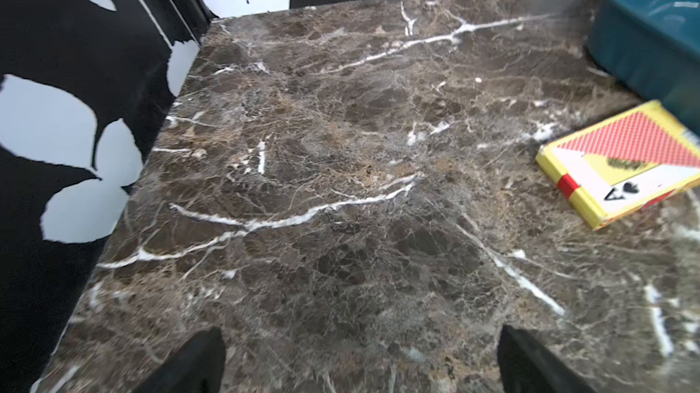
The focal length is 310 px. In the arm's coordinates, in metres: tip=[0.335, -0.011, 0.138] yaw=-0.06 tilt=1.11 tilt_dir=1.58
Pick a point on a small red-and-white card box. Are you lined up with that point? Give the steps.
Small red-and-white card box: pixel (630, 162)
Spot straight below the gripper: (388, 379)
Offset right in the picture ~ 0.186 m
Offset up in the picture ~ 0.122 m
Picture right, in the arm's axes = (cos(yaw), sin(yaw)) = (cos(-0.06), sin(-0.06)) = (0.998, -0.060)
Picture up, in the arm's axes = (-sin(yaw), cos(yaw)) = (0.060, 0.998)
Move = offset right * picture right + offset up * picture up = 0.186 * (0.998, -0.060) + 0.122 * (0.060, 0.998) = (0.193, 0.111) m
Goal = tip + move = (0.335, -0.011) + (0.193, 0.111) = (0.528, 0.100) m
Length of the move = sqrt(0.193**2 + 0.111**2) = 0.223 m
Lined up (within 0.02 m)? 0.223 >= 0.02, so no
